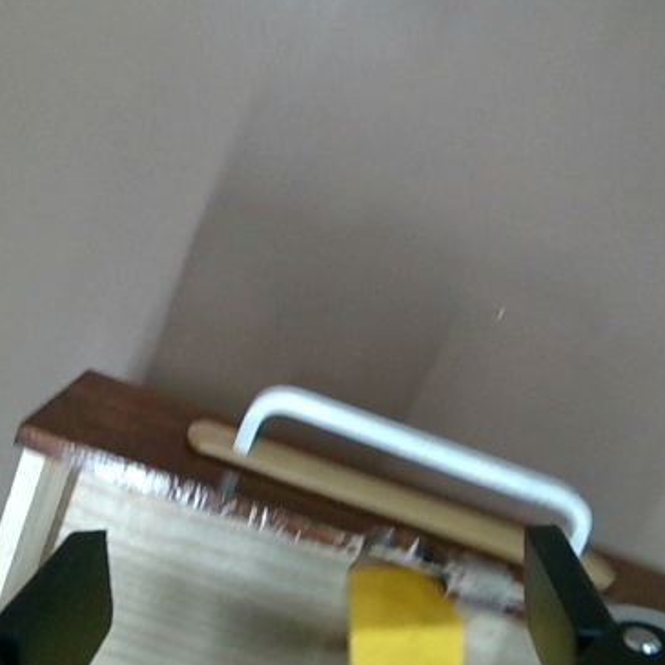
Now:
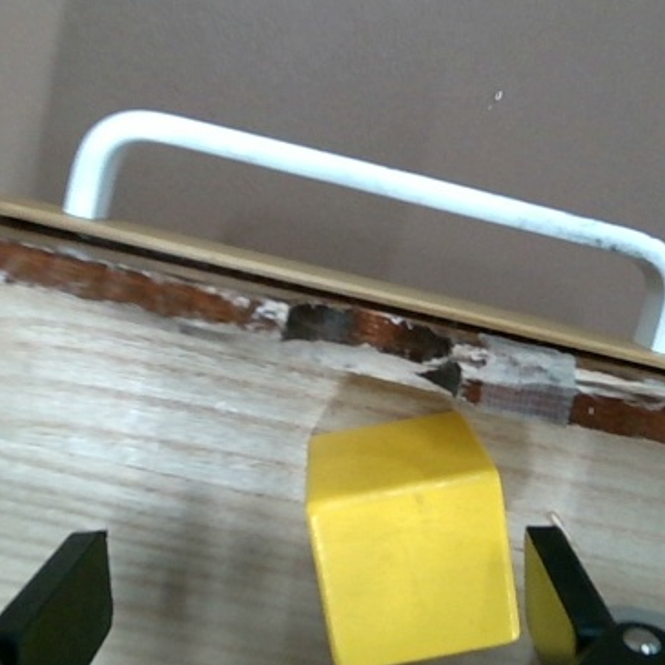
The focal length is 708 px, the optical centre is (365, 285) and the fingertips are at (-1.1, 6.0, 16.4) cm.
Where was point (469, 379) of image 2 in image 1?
[453, 589]
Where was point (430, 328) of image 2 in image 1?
[437, 548]
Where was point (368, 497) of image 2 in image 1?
[386, 630]
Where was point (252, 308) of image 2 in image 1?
[345, 542]
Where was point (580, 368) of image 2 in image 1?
[511, 586]
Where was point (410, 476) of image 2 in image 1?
[411, 620]
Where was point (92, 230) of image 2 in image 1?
[247, 463]
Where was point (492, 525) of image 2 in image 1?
[453, 656]
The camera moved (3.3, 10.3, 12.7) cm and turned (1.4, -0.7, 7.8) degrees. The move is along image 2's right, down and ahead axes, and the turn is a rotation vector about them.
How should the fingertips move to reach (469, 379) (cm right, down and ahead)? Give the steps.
Same point in image 1: (453, 589)
Lens distortion: small
With the camera's turn undone = (453, 589) rotated by (-1.4, 0.7, -7.8) degrees = (505, 595)
Shift in y = 595 − 379 = 216 px
Pixels from centre = 595 − 285 = 310 px
Depth = (focal length × move down − pixels from centre × move ahead) ÷ shift = (708 × 10.3 − 310 × 12.7) ÷ 216 = (7292.4 − 3937) ÷ 216 = 3355.4 ÷ 216 = 15.5 cm
Right of the camera = (x − centre x) × depth ÷ focal length = (469 − 365) × 15.5 ÷ 708 = 2.3 cm
Down from the camera = (y − centre y) × depth ÷ focal length = (379 − 285) × 15.5 ÷ 708 = 2.1 cm
From the fingertips = (right, down, depth) − fingertips = (2.3, 2.1, 15.5) − (-1.1, 6.0, 16.4) = (3.4, -3.9, -0.9) cm
Would the fingertips close on that exact spot? no
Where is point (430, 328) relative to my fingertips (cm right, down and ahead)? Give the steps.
Same point in image 1: (437, 548)
Lens distortion: small
With the camera's turn undone = (437, 548) rotated by (-1.4, 0.7, -7.8) degrees = (483, 555)
Shift in y = 555 − 328 = 227 px
Pixels from centre = 555 − 285 = 270 px
Depth = (focal length × move down − pixels from centre × move ahead) ÷ shift = (708 × 10.3 − 270 × 12.7) ÷ 227 = (7292.4 − 3429) ÷ 227 = 3863.4 ÷ 227 = 17.0 cm
Right of the camera = (x − centre x) × depth ÷ focal length = (430 − 365) × 17.0 ÷ 708 = 1.6 cm
Down from the camera = (y − centre y) × depth ÷ focal length = (328 − 285) × 17.0 ÷ 708 = 1.0 cm
From the fingertips = (right, down, depth) − fingertips = (1.6, 1.0, 17.0) − (-1.1, 6.0, 16.4) = (2.7, -5.0, 0.6) cm
Would the fingertips close on that exact spot? no
